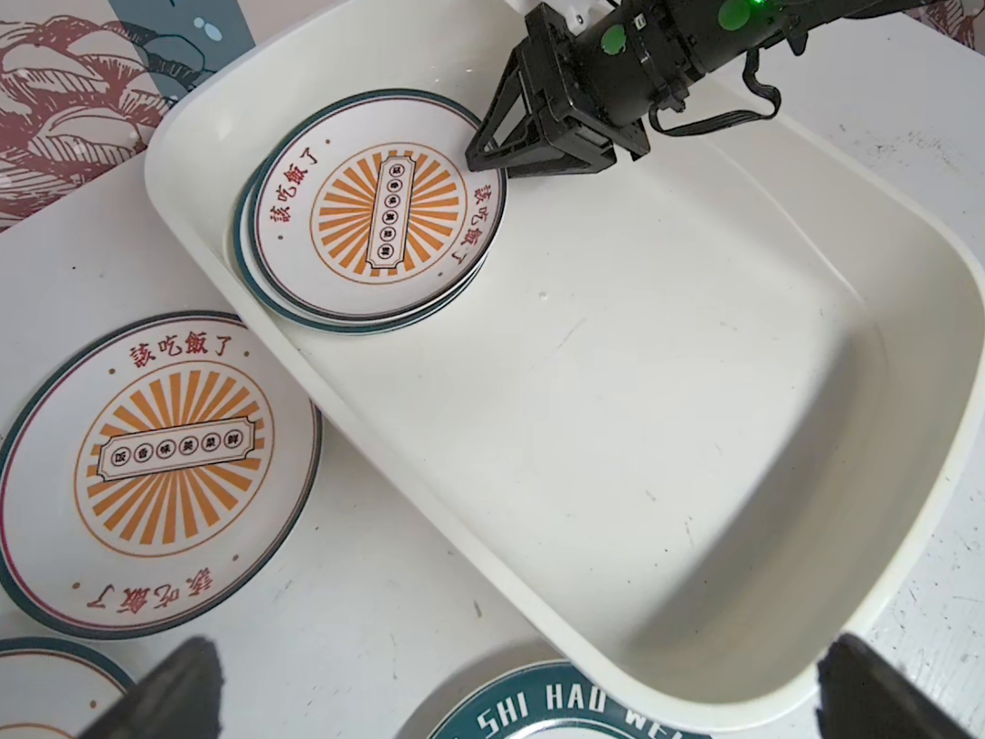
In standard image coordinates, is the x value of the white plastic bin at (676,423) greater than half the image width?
yes
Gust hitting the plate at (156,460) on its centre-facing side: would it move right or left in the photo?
left
